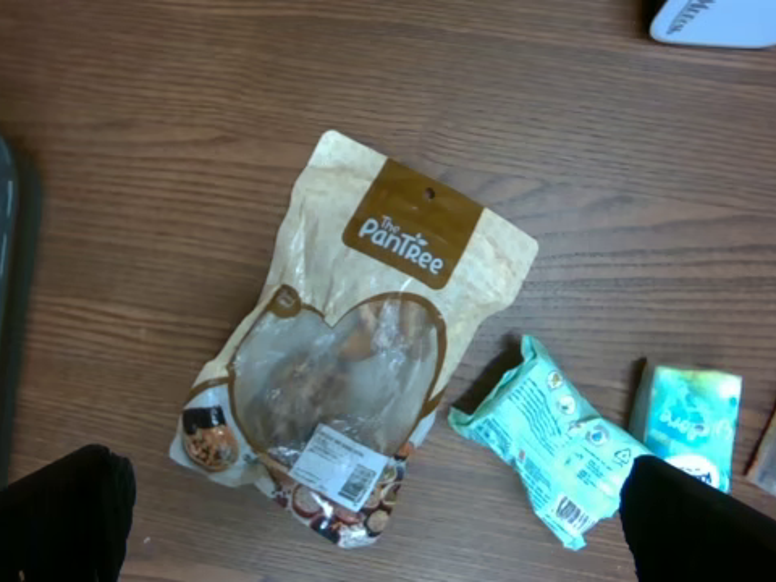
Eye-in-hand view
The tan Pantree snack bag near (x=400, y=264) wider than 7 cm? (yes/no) Yes.
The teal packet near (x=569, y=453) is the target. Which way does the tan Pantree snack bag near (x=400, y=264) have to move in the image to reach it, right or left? Right.
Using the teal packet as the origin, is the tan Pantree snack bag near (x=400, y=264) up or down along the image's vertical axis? Up.
